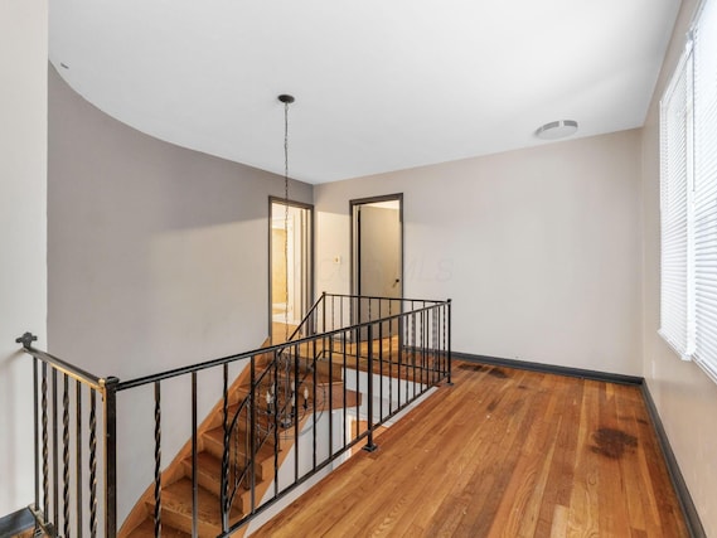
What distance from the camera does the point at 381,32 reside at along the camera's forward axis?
6.61 feet

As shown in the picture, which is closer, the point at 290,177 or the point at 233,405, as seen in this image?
the point at 233,405

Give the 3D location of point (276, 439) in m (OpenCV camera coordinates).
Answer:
(-0.41, 0.86, 1.80)

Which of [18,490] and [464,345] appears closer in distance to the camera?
[18,490]

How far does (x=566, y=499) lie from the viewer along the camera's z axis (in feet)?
5.84

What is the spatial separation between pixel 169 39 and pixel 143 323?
2.61 m

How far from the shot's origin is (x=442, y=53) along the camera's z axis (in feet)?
7.22

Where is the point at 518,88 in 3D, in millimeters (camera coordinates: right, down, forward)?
(1209, -1355, 2606)

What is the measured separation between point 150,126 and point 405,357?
3732 millimetres

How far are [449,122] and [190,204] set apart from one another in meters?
2.95

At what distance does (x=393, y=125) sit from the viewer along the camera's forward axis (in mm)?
3330

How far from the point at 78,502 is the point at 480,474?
1.91 meters

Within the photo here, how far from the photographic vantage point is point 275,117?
3.21 metres

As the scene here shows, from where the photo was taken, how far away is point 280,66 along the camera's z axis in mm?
2374

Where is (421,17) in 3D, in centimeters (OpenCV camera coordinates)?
(34, -136, 189)

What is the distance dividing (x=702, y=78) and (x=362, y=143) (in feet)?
9.13

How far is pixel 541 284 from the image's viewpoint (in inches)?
149

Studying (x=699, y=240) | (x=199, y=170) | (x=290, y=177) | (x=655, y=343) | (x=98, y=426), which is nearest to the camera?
(x=699, y=240)

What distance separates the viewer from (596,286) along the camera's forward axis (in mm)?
3482

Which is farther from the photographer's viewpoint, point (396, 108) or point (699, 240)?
point (396, 108)

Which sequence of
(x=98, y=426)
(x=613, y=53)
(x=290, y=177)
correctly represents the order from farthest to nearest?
1. (x=290, y=177)
2. (x=98, y=426)
3. (x=613, y=53)

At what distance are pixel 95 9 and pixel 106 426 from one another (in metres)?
2.09

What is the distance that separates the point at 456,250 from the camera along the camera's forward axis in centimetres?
434
